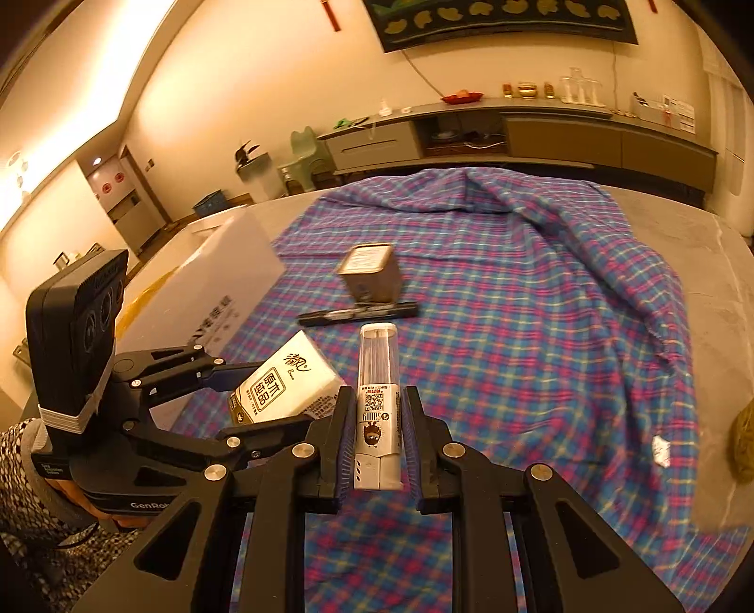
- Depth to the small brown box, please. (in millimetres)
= 262
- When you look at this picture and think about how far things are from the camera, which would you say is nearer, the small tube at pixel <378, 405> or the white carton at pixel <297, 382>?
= small tube
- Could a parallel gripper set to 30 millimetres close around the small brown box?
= No
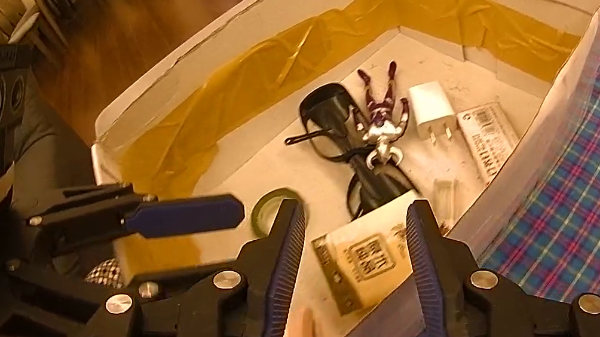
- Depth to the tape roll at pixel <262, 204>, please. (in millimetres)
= 287
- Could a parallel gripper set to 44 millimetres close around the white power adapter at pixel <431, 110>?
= Yes
